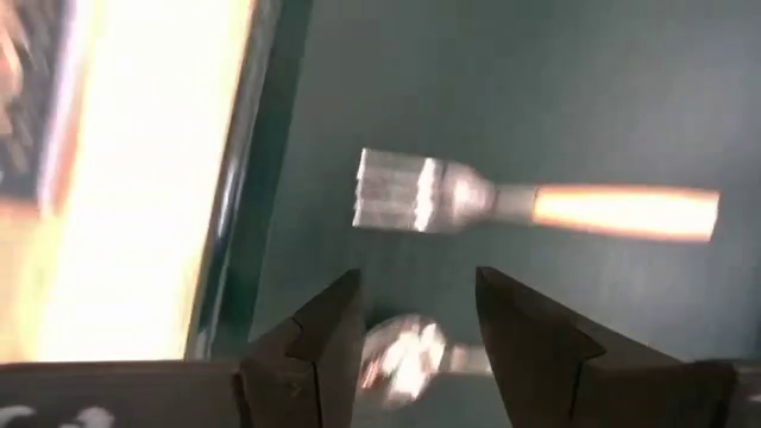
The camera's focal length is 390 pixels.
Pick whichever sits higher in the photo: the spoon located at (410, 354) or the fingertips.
The fingertips.

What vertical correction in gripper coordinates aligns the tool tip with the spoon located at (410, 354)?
Down 7.0 centimetres.

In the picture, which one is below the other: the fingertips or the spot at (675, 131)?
The fingertips.

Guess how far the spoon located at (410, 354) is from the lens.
18.5 centimetres.

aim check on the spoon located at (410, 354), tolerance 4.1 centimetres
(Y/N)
N.

